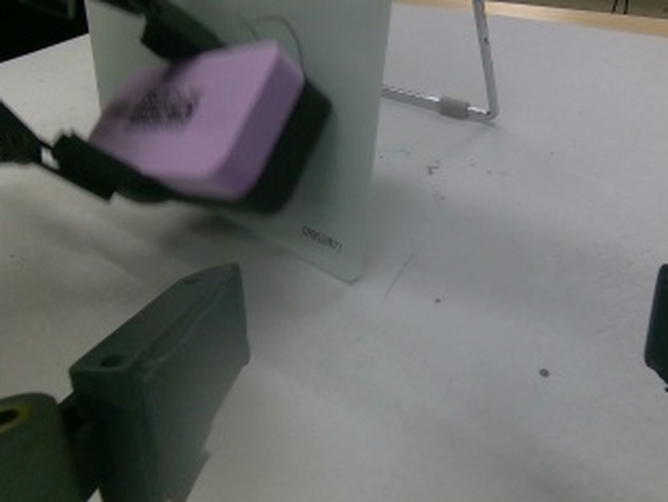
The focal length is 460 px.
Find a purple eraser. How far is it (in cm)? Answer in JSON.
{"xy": [192, 123], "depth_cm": 15.1}
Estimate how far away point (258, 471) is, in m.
0.13
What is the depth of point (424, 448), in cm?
13.4
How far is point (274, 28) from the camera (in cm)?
16.9
